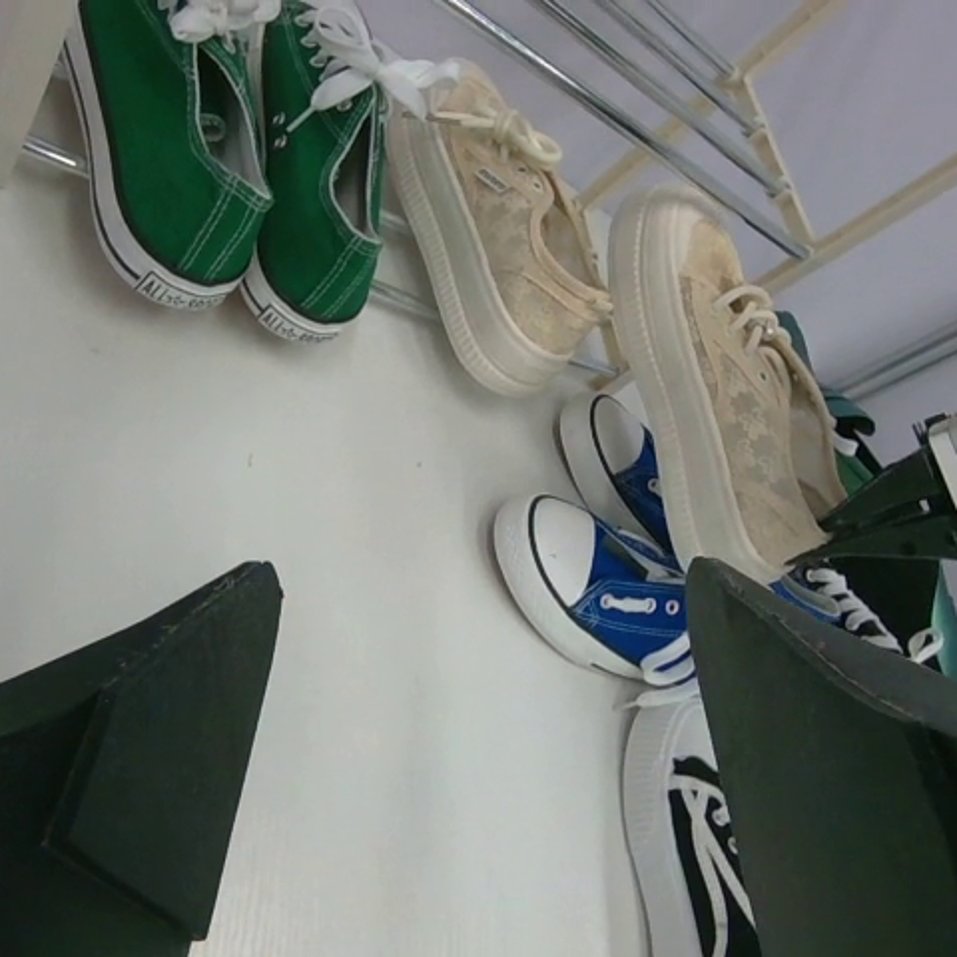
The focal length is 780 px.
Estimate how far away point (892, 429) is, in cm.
98.3
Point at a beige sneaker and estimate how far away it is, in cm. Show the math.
Location: (497, 220)
Edge pixels: (424, 253), (574, 199)
Size in the image = sqrt((574 - 424)^2 + (253 - 199)^2) = 159 px
Real size ≈ 10.0 cm
Distance = focal length * real size / size in the image = 780 * 10.0 / 159 = 49.1 cm
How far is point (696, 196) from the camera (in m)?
0.47
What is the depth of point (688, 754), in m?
0.46
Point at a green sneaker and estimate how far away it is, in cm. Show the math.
Location: (160, 84)
Edge pixels: (88, 154), (258, 154)
Size in the image = 258 - 88 = 170 px
Real size ≈ 7.8 cm
Distance = focal length * real size / size in the image = 780 * 7.8 / 170 = 35.8 cm
